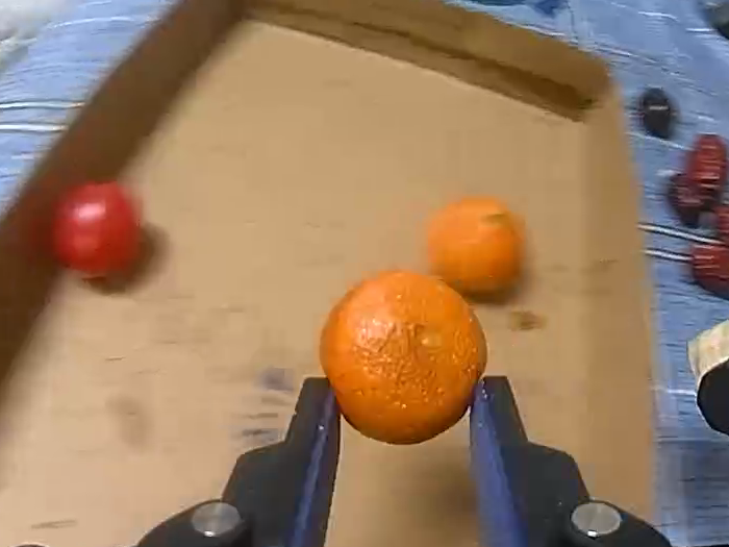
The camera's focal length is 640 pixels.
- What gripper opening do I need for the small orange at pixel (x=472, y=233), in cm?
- About 3.4 centimetres, judging by the image.
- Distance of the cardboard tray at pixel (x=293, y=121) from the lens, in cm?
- It's roughly 27.0 centimetres from the lens.
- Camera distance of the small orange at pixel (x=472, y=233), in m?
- About 0.218 metres from the camera.
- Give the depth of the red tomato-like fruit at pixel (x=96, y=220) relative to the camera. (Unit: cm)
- It's roughly 18.6 centimetres from the lens.
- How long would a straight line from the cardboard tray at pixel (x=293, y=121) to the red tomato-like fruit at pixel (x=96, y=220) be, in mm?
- Close to 107 millimetres.
